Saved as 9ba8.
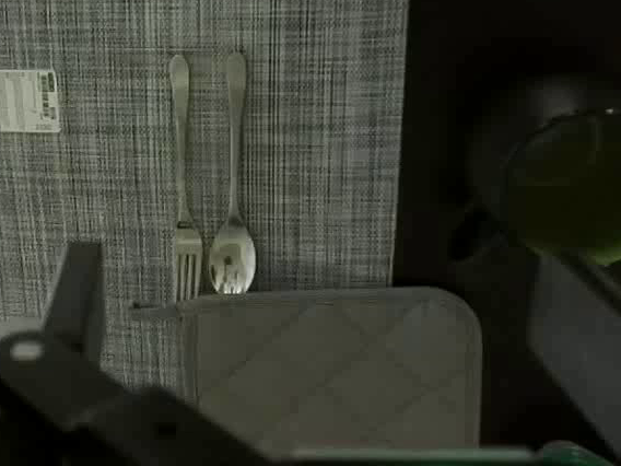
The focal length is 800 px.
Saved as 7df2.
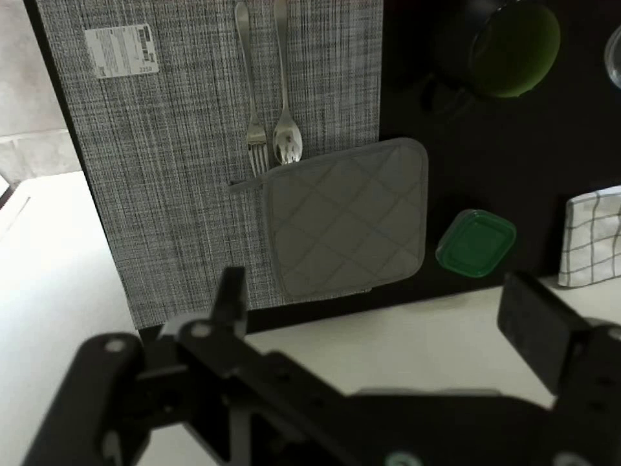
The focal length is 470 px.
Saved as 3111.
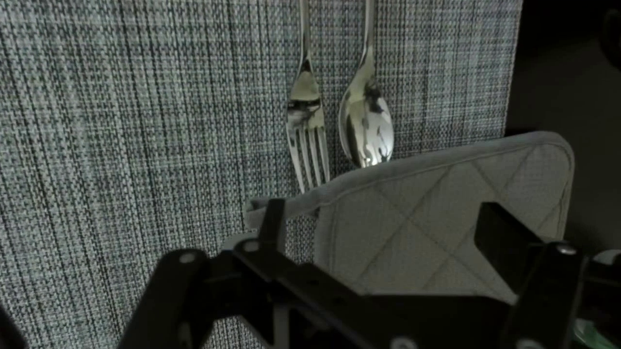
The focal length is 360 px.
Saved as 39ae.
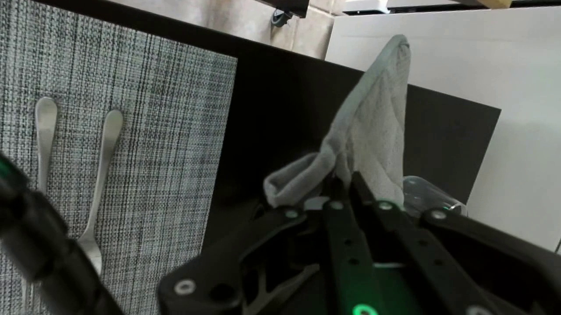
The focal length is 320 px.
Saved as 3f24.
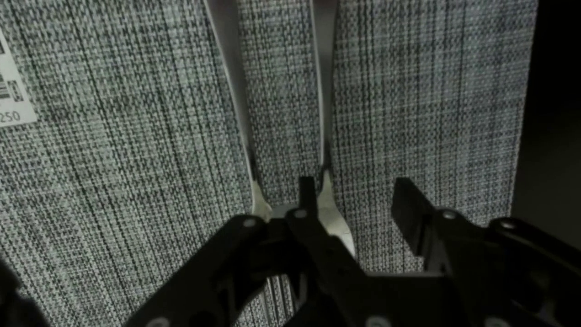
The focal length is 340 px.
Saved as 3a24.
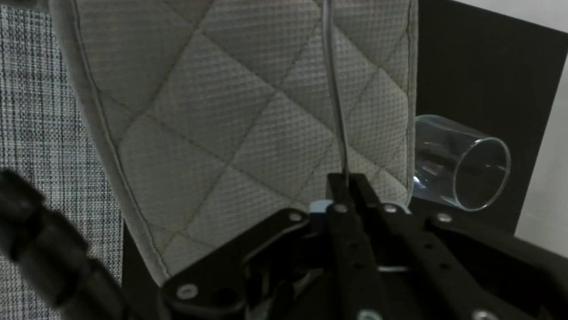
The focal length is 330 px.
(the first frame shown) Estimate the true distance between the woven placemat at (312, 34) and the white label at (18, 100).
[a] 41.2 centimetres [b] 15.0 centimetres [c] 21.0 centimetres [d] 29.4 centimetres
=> c
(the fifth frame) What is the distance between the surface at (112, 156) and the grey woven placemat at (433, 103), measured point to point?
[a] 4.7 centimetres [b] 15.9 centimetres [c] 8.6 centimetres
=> b
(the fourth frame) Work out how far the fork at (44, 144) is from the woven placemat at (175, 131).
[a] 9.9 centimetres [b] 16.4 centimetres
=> a
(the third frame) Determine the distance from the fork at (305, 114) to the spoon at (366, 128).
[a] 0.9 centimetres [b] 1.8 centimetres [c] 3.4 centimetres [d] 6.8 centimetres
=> c
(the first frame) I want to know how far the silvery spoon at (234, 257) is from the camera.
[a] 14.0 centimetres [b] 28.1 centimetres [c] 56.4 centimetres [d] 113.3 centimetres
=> c
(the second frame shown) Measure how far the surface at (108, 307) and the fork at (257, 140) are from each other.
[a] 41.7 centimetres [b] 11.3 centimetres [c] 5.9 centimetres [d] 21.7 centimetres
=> a
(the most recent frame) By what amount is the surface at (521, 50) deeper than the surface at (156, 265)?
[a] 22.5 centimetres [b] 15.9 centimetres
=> a
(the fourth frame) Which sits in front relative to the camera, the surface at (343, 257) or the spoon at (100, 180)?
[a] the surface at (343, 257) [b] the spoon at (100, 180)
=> a
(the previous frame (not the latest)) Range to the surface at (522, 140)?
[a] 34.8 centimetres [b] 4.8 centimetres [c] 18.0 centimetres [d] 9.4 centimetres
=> c
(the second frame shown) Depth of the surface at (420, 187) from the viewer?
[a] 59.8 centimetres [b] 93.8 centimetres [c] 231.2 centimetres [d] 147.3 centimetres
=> a
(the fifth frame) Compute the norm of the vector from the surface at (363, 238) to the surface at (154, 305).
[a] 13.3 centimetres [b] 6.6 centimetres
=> a
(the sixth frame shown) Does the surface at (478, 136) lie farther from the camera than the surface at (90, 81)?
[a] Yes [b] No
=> a
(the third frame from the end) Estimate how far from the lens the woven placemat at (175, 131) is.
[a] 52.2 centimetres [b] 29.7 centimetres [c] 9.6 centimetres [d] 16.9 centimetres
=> b
